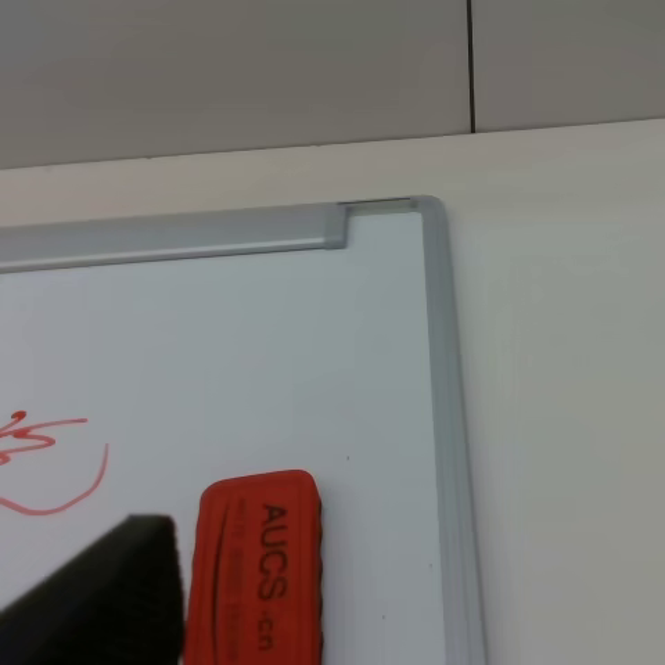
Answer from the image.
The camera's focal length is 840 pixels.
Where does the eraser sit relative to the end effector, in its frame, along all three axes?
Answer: Expressed in the hand's own frame, the displacement to the eraser is 8.1 cm left, 17.3 cm down and 21.8 cm forward.
